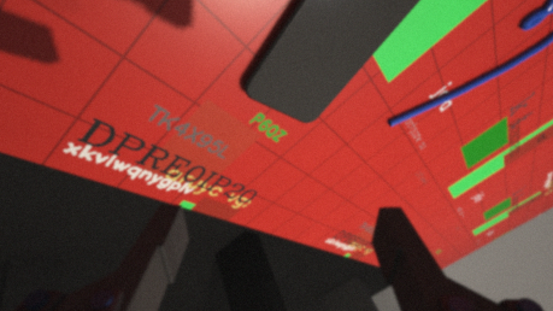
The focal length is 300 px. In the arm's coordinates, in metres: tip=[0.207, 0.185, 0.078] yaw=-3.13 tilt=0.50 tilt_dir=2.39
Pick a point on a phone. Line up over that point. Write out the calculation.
Phone: pixel (339, 27)
Spot straight below the gripper: (205, 55)
Offset right in the image ≈ 0.081 m
Offset up in the image ≈ 0.006 m
Image right, in the arm's axes = (cos(yaw), sin(yaw)) = (cos(-3.13), sin(-3.13)) = (-1.000, -0.012)
Image up, in the arm's axes = (-sin(yaw), cos(yaw)) = (0.012, -1.000)
Move = offset right × image right + offset up × image up = 0.081 × (-1.000, -0.012) + 0.006 × (0.012, -1.000) = (-0.081, -0.007) m
Target = tip + move = (0.207, 0.185) + (-0.081, -0.007) = (0.126, 0.178) m
Length of the move = √((-0.081)² + (-0.007)²) = 0.081 m
Lined up before moving (within 0.02 m)? 0.081 ≥ 0.02, so no
